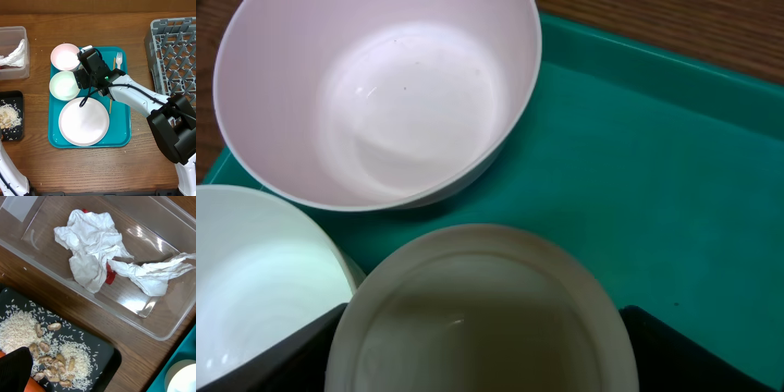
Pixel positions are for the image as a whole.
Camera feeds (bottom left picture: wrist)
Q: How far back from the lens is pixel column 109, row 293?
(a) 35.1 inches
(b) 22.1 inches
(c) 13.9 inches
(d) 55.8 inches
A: (c)
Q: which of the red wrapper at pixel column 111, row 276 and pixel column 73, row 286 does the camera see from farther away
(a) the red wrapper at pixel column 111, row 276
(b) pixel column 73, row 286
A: (a)
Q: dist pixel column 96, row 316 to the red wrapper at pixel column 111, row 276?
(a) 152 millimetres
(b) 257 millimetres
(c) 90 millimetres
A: (c)
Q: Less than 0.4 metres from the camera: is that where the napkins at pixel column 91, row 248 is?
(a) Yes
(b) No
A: (a)
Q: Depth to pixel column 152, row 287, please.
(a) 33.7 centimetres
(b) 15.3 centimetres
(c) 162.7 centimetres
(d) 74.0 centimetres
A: (a)
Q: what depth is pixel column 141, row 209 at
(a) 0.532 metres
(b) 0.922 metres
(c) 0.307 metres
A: (c)
